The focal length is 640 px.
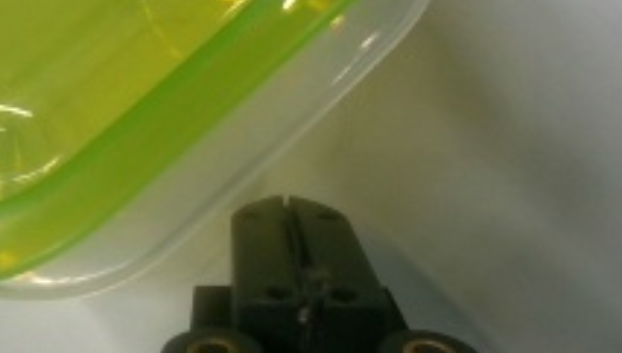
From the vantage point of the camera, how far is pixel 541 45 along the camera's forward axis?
124 mm

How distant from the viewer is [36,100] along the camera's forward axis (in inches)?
5.28

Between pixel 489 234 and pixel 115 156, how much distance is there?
66mm

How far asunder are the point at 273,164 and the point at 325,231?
0.74 inches

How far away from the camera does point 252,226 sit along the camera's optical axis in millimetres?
95

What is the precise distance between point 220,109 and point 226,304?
4.0 centimetres

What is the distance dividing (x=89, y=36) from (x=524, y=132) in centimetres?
9.3

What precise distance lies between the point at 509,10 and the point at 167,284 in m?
0.082

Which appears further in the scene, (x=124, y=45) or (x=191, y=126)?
(x=124, y=45)

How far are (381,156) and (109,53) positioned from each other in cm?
6.4

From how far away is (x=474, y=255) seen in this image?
0.358 feet

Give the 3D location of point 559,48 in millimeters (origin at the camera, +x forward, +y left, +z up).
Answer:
(124, -44, 23)

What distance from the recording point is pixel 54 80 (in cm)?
13.6

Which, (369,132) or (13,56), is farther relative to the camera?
(13,56)

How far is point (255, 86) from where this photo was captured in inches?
4.45

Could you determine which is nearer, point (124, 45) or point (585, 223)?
point (585, 223)

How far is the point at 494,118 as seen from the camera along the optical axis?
0.119 meters

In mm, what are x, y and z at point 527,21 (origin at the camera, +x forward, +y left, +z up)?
(127, -39, 28)

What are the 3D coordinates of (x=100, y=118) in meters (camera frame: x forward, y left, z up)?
(0.128, 0.044, 0.012)

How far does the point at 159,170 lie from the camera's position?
10.9 centimetres

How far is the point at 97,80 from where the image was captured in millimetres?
133
